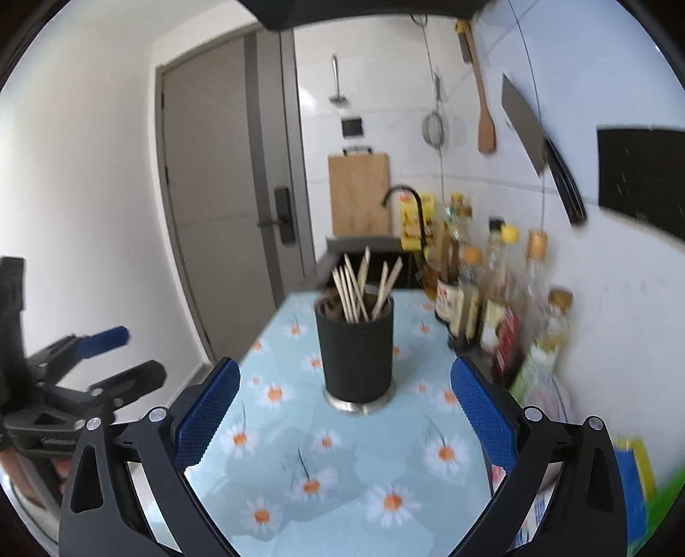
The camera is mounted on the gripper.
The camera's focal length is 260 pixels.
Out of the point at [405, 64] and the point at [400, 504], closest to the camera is the point at [400, 504].
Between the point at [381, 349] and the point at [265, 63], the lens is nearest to the point at [381, 349].
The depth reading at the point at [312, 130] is 1012 mm.
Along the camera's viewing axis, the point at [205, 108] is 1015 mm out.
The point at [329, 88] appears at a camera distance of 917 mm.
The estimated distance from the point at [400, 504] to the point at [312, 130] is 1232 mm.
